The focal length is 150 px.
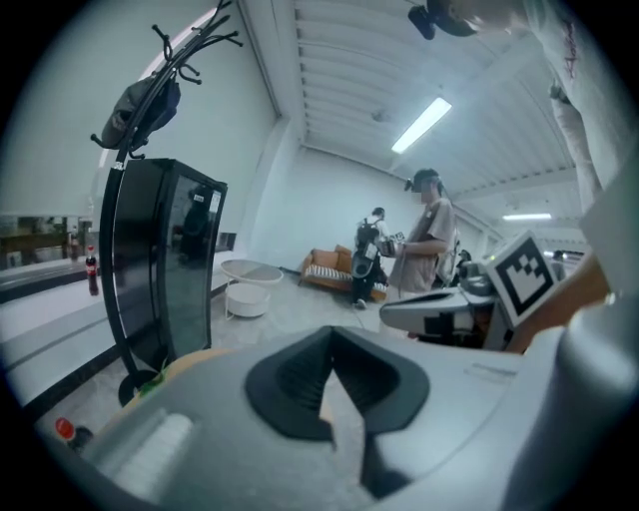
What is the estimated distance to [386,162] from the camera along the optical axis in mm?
2775

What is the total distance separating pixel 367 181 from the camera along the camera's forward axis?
2.904 metres

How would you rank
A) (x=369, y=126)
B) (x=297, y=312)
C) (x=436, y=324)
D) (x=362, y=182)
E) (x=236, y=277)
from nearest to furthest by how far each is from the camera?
(x=436, y=324) → (x=236, y=277) → (x=297, y=312) → (x=369, y=126) → (x=362, y=182)

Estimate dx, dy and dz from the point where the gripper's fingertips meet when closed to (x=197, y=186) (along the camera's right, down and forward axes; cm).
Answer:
(-54.4, -33.6, 37.9)

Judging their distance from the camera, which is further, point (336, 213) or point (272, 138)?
point (336, 213)

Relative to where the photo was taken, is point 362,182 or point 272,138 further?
point 362,182

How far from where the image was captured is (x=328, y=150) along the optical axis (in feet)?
8.901

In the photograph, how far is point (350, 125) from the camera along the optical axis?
2.067 metres

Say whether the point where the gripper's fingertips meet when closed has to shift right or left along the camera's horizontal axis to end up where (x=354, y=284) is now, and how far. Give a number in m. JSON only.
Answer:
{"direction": "right", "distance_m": 0.465}

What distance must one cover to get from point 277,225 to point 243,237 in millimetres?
1007

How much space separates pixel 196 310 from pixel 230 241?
5.017ft

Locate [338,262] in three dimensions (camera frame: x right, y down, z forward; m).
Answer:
(0.269, 0.187, 2.915)

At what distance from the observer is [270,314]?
4.760 feet

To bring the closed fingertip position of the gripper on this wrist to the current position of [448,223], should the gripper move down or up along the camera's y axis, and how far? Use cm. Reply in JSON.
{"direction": "up", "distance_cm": 24.6}

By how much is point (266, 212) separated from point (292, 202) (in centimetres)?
81.7

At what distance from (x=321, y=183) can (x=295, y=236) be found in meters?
1.203

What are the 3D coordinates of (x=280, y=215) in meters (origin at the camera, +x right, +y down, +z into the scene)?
(-0.894, -0.763, 2.868)

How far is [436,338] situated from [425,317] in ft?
0.113

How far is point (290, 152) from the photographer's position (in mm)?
2323

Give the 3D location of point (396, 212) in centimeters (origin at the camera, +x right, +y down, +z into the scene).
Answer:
(153.3, -88.7, 298.9)

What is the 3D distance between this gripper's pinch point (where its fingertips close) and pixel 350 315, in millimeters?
2016

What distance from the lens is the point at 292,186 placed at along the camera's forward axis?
2.839 meters

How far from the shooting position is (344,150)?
2.729 metres

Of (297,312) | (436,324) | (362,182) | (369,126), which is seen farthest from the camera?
(362,182)

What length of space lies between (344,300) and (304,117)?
3.232 m

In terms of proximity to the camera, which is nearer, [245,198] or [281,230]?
[245,198]

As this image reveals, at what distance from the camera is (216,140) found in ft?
3.211
